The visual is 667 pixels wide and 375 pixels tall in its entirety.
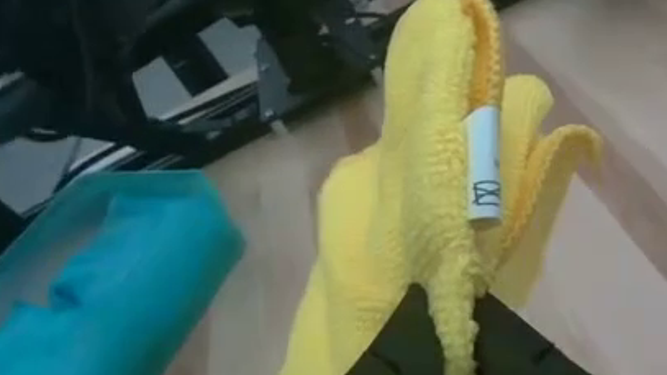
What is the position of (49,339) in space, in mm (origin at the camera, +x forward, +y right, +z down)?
(384, -197, 107)

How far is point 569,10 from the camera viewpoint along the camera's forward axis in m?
0.452

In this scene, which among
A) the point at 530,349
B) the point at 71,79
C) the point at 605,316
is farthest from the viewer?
the point at 71,79

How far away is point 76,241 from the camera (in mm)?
489

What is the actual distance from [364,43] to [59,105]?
0.887ft

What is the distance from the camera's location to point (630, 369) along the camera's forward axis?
22.1 centimetres

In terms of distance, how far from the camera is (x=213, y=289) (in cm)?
39.8

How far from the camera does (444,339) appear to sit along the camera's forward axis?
0.081 metres

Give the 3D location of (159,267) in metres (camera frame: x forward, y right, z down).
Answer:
(0.376, -0.119, 0.056)

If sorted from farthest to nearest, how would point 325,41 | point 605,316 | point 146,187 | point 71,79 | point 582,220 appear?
point 325,41 > point 146,187 > point 71,79 > point 582,220 > point 605,316

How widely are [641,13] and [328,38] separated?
262 mm

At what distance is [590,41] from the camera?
1.332 feet

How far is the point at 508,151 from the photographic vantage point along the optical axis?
4.82 inches

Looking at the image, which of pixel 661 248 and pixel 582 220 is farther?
pixel 582 220

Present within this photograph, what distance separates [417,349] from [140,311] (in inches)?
12.85

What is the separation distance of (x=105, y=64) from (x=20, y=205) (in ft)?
0.976

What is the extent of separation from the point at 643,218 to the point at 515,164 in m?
0.196

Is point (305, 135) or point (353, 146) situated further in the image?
point (305, 135)

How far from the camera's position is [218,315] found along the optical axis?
0.380m

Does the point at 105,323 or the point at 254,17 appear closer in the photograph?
the point at 105,323

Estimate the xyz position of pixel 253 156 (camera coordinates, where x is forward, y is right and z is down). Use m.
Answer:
(0.524, -0.076, -0.029)

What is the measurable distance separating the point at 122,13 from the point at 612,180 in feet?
1.032

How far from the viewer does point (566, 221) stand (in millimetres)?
294
